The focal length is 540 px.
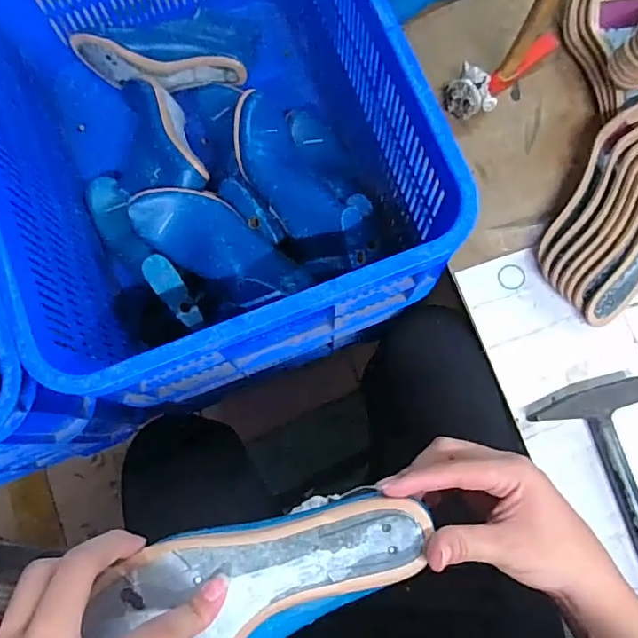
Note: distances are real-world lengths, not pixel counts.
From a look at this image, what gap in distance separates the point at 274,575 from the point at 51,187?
1.829 feet

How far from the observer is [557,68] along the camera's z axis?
68.2cm

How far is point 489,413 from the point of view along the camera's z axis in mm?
586

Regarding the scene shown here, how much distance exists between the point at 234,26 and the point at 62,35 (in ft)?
0.828

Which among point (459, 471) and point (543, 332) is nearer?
point (459, 471)

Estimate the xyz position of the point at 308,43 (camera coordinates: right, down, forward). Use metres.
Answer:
(-0.014, -0.401, 0.815)

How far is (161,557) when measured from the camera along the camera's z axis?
1.020 feet

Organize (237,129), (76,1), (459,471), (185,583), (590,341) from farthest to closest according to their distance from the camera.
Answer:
(76,1) > (237,129) > (590,341) > (459,471) > (185,583)

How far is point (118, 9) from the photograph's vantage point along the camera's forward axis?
823mm

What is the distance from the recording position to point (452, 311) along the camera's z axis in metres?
0.617

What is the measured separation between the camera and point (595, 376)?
23.02 inches

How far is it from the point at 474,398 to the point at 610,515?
0.605 feet

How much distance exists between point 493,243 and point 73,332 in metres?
0.469

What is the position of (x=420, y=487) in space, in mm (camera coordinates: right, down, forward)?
(68, 114, 350)

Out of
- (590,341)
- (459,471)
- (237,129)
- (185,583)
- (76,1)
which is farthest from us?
(76,1)

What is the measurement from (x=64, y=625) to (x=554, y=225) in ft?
1.895

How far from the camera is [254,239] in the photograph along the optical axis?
67.2 centimetres

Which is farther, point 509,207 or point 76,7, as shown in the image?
point 76,7

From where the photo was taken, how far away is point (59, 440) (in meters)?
0.583

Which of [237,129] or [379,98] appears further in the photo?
[237,129]

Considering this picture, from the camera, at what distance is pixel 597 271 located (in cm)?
58.3

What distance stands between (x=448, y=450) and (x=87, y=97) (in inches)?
32.04

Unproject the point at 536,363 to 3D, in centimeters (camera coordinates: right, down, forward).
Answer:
(24.1, 5.1, 58.6)
